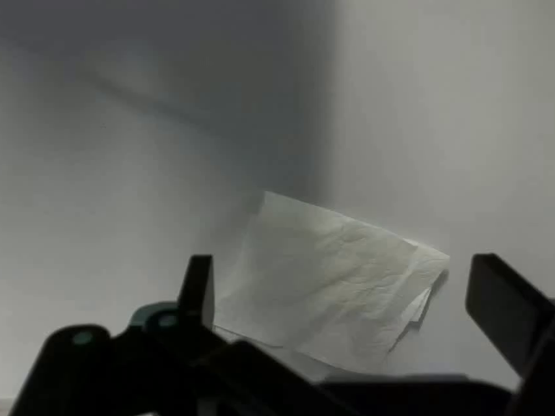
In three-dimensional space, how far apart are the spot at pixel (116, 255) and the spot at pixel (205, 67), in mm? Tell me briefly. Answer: Roughly 143 millimeters.
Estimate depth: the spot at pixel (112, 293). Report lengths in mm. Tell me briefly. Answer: Depth: 336 millimeters.
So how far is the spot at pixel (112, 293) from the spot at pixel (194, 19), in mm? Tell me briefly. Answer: Straight line: 195 millimeters.
